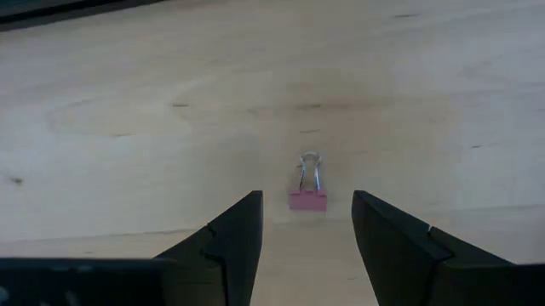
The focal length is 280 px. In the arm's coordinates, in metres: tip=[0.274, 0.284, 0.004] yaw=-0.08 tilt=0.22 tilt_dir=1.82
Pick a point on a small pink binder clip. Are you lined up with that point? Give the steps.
Small pink binder clip: at (307, 195)
Going straight down, the gripper lands at: (300, 196)
Error right in the image ≈ 0.003 m
Error up in the image ≈ 0.000 m
Image right, in the arm's axes = (cos(yaw), sin(yaw)) = (cos(-0.08), sin(-0.08)) = (0.997, -0.080)
Image up, in the arm's axes = (-sin(yaw), cos(yaw)) = (0.080, 0.997)
Move = error right × image right + error up × image up = 0.003 × (0.997, -0.080) + 0.000 × (0.080, 0.997) = (0.003, 0.000) m
Goal = tip + move = (0.274, 0.284) + (0.003, 0.000) = (0.277, 0.284) m
Distance to move = √(0.003² + 0.000²) = 0.003 m
Lined up (within 0.02 m)? 0.003 < 0.02, so yes
